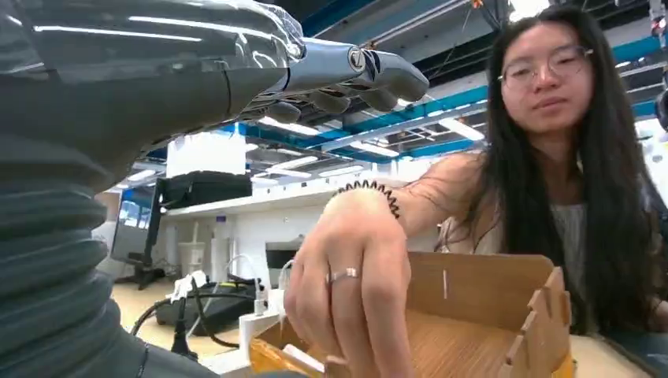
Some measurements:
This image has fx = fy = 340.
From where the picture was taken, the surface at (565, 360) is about 9.4 in away.
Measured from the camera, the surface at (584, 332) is 20.0 in away.
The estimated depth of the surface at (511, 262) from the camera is 11.1 in.
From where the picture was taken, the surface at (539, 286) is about 10.4 in away.
